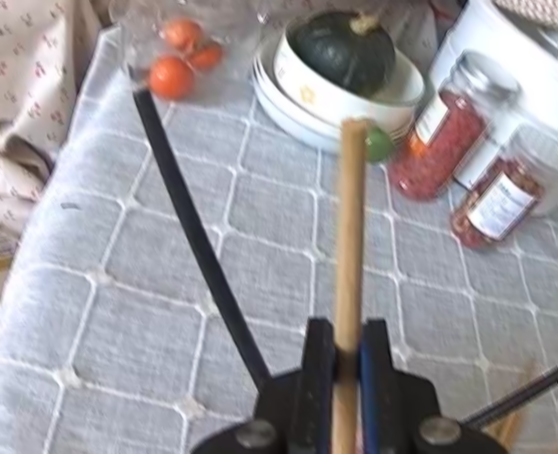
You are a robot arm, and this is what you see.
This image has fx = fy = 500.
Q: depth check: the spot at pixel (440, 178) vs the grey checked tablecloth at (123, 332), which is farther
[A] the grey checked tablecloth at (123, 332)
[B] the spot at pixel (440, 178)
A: [B]
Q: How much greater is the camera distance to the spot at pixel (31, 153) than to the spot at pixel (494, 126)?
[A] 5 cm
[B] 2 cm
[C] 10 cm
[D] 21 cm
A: [C]
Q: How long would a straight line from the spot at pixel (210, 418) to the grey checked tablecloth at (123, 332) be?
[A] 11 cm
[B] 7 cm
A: [B]
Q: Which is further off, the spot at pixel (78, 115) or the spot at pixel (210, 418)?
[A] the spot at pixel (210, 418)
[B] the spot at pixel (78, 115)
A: [B]
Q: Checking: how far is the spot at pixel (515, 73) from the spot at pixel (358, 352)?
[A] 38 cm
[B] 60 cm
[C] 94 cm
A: [A]
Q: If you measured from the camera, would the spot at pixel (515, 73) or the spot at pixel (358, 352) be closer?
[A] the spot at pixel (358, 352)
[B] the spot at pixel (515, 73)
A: [A]
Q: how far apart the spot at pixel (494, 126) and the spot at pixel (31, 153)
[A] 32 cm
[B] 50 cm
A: [B]
